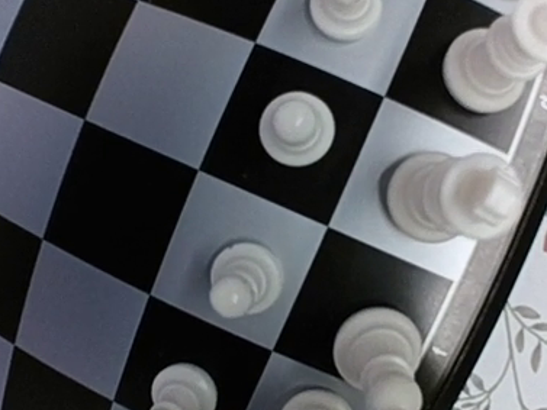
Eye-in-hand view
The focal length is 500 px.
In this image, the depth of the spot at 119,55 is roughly 0.11 m.
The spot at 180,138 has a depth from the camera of 0.11 m.
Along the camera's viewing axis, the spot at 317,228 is 0.11 m out.
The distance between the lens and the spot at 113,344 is 0.11 m.
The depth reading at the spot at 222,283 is 0.09 m.
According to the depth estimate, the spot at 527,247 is 0.10 m from the camera.
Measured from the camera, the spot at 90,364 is 0.12 m away.
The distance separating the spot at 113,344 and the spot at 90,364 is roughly 0.01 m.
